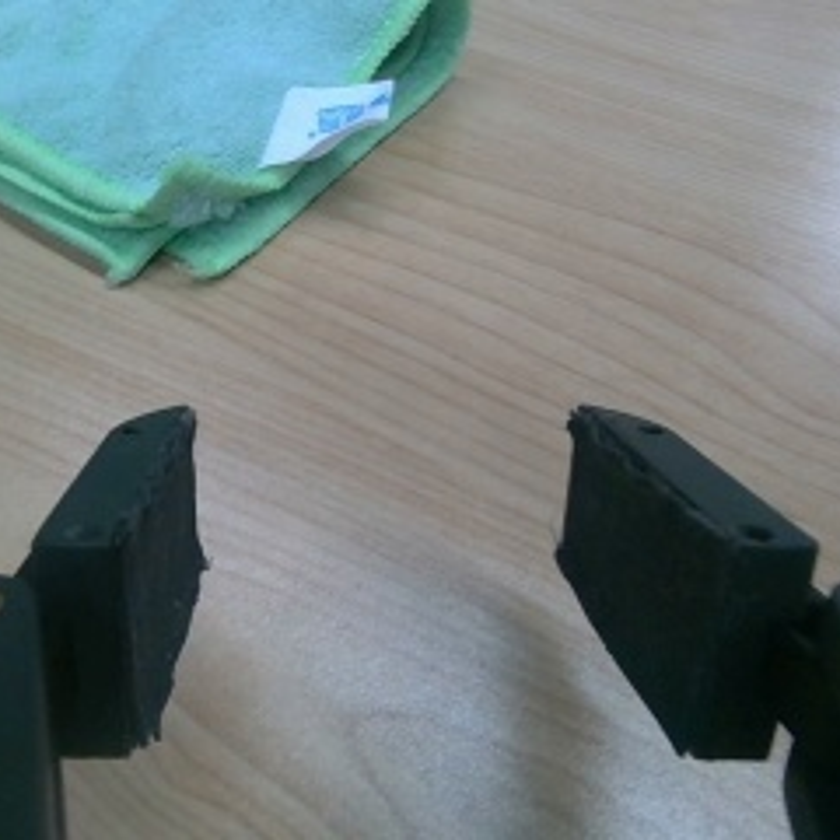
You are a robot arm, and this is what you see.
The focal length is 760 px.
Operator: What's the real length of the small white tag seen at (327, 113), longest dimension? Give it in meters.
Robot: 0.026
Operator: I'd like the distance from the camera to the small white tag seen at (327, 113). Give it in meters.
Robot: 0.179
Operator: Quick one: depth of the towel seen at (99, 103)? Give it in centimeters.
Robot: 19.1
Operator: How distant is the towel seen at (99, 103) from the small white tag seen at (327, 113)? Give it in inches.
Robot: 2.3
